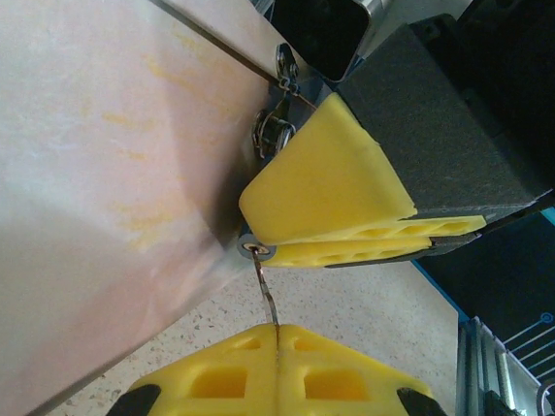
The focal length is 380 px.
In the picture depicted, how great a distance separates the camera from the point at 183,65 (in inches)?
2.81

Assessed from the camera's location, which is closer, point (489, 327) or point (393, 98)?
point (393, 98)

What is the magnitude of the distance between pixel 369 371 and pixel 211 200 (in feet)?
0.175

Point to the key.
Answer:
[267, 301]

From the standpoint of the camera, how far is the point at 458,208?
8.9 centimetres

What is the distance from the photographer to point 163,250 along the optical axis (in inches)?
3.24

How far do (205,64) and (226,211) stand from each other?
0.042m

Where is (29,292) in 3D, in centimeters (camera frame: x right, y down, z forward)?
(-3.7, 1.2, 5.5)

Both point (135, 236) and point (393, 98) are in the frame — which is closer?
point (135, 236)

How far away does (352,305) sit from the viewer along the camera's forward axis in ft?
1.362

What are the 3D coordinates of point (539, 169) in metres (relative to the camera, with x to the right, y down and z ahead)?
(0.071, -0.010, 0.102)

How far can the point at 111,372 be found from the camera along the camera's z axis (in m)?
0.194

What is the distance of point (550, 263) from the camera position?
2.016 ft

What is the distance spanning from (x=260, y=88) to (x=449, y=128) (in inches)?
2.00

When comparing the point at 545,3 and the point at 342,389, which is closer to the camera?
the point at 342,389

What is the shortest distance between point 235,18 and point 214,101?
0.019m

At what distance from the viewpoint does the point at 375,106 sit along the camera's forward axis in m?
0.095

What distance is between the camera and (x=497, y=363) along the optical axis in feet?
1.919

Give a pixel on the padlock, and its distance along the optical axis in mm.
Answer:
[255, 252], 109 mm
